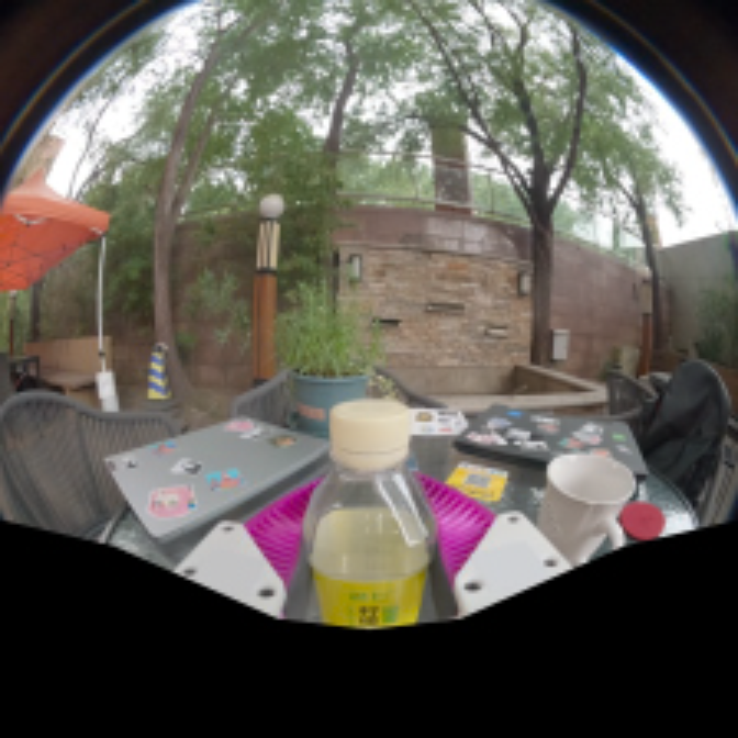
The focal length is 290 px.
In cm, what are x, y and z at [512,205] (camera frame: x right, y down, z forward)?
(192.1, -219.3, 309.9)

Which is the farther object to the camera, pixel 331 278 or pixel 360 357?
pixel 331 278

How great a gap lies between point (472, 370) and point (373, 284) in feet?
5.17

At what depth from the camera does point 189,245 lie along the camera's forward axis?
8.040ft

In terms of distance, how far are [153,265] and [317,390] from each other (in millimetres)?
3223

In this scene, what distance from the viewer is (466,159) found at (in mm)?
2879

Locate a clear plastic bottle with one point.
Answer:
(370, 528)

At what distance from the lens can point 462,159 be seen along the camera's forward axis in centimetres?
287.6

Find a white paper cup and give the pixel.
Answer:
(588, 499)

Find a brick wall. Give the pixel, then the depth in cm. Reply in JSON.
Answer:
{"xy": [446, 298], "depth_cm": 319.7}

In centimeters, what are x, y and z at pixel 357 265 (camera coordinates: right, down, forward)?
(-14.5, -110.8, 298.9)

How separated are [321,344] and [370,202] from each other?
304.0 cm

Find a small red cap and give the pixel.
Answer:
(644, 518)

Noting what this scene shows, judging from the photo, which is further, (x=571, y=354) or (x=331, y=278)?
(x=571, y=354)

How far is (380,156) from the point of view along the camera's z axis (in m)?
2.77

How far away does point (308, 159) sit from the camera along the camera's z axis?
92.41 inches

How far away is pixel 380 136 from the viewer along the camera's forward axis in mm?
2691

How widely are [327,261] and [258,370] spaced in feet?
4.11

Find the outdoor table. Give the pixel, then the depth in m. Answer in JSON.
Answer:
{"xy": [528, 462], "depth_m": 0.388}

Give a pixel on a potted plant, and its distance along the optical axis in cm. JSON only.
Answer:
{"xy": [324, 350], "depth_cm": 47.6}

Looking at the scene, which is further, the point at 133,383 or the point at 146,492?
the point at 133,383

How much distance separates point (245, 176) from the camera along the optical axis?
2.30 meters

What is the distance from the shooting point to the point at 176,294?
2.54 metres
